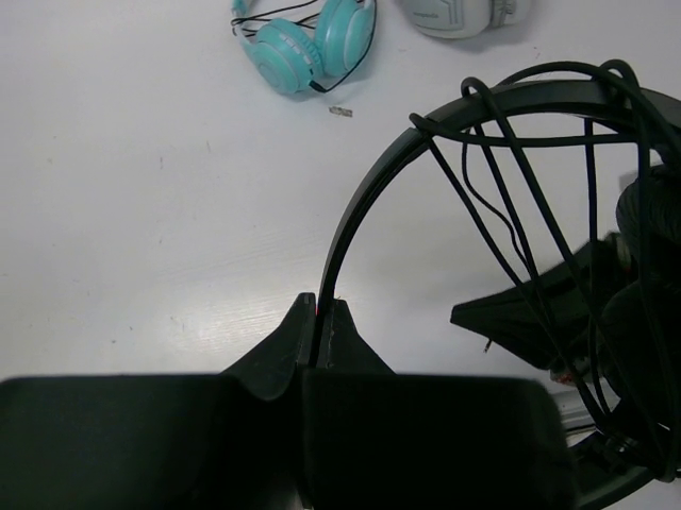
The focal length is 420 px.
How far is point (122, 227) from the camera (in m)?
0.519
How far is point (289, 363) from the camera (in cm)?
8.7
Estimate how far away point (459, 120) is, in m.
0.106
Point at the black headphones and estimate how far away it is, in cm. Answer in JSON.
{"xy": [630, 329], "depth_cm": 17.0}
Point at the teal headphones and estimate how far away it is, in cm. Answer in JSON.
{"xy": [292, 58], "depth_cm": 46.9}
